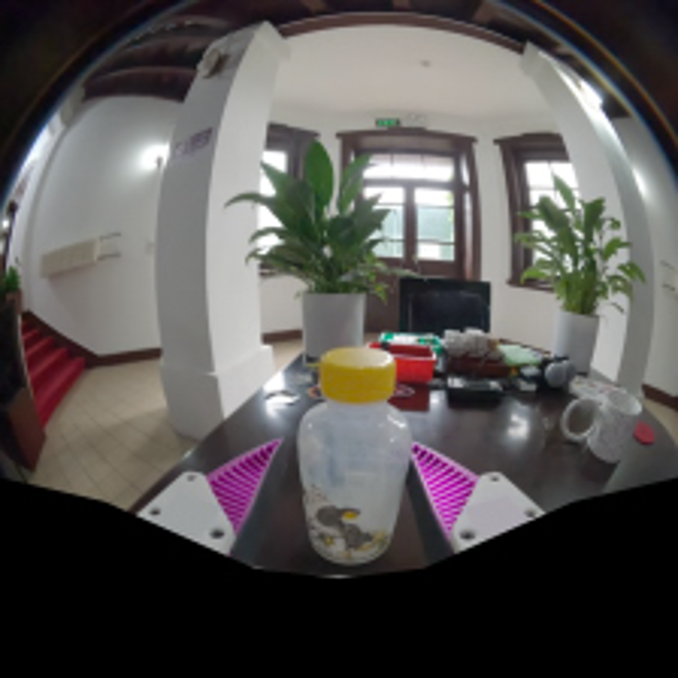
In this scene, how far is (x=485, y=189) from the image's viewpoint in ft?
9.219

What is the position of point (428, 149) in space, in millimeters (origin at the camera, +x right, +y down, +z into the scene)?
(1324, -2829, 3052)

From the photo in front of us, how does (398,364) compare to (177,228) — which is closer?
(398,364)

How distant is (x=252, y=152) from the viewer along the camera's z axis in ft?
3.799

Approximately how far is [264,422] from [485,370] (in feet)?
1.481

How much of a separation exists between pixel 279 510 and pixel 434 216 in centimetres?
394.4

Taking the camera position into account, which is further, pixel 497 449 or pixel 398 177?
pixel 398 177

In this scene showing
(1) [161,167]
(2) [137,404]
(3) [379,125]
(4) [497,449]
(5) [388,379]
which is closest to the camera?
(5) [388,379]

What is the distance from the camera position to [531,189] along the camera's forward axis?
2492mm

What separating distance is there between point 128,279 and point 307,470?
10.161 feet

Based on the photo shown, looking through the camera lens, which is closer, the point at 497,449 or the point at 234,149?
the point at 497,449

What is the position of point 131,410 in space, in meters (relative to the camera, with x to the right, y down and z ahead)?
(-1.477, 0.510, 1.375)

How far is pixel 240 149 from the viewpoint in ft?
3.478

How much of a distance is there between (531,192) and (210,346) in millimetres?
4140

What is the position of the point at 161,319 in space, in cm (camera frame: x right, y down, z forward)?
(-95.7, -10.2, 118.5)

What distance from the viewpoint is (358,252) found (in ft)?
1.817

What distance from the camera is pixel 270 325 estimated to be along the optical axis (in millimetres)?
3384

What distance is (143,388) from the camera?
5.676 feet

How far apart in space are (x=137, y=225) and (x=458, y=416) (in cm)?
321.0

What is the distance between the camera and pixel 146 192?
197.4 centimetres

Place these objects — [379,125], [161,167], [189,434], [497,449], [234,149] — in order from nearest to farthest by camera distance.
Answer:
[497,449]
[234,149]
[189,434]
[161,167]
[379,125]

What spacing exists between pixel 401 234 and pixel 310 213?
131.95 inches

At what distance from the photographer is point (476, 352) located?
55.0 cm
